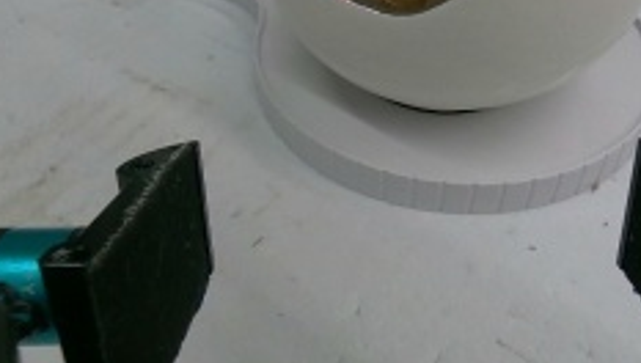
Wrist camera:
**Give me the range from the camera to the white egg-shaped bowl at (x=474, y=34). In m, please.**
The white egg-shaped bowl at (x=474, y=34) lies at roughly 0.164 m from the camera.

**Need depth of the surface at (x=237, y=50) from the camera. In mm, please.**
Measured from the camera, the surface at (x=237, y=50) is 274 mm away.

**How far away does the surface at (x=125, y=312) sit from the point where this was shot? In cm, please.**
From the lens, the surface at (x=125, y=312) is about 8.0 cm away.

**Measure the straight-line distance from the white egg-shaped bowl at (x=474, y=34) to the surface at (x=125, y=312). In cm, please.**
The straight-line distance between the white egg-shaped bowl at (x=474, y=34) and the surface at (x=125, y=312) is 12.3 cm.

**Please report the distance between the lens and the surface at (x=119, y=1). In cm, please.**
In this image, the depth of the surface at (x=119, y=1) is roughly 30.7 cm.

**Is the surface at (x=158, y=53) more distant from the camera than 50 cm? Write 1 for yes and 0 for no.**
0

